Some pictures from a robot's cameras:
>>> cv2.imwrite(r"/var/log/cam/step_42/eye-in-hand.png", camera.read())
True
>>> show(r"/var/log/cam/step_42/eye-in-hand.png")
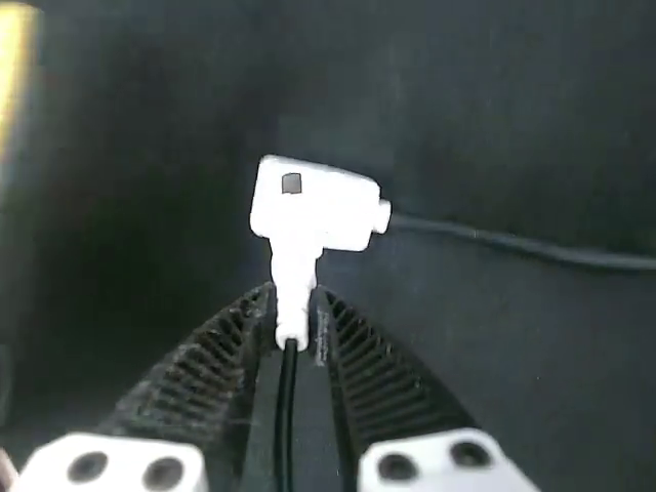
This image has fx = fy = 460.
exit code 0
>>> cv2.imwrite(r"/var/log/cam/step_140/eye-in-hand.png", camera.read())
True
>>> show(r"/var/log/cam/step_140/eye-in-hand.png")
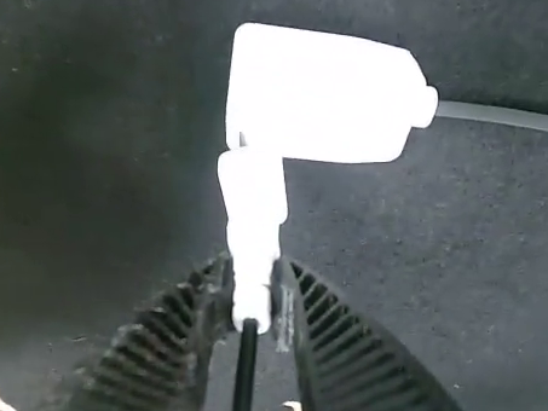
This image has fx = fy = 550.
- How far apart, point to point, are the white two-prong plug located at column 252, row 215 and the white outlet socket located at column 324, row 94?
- 3.6 centimetres.
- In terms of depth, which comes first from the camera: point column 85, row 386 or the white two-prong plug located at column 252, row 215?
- Point column 85, row 386.
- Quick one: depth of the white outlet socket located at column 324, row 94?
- 13.7 centimetres.
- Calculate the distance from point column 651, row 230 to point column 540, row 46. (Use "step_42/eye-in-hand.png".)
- 9.1 centimetres.
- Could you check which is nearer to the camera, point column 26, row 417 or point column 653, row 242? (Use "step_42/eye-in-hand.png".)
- Point column 653, row 242.
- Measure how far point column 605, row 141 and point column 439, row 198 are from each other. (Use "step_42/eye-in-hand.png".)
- 6.9 centimetres.
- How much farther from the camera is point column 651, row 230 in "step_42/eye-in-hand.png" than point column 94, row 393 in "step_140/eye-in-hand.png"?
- 10.8 centimetres.
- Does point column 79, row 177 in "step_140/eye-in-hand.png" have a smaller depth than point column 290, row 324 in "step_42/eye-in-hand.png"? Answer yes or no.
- No.
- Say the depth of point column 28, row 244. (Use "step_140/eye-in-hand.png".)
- 20.0 centimetres.
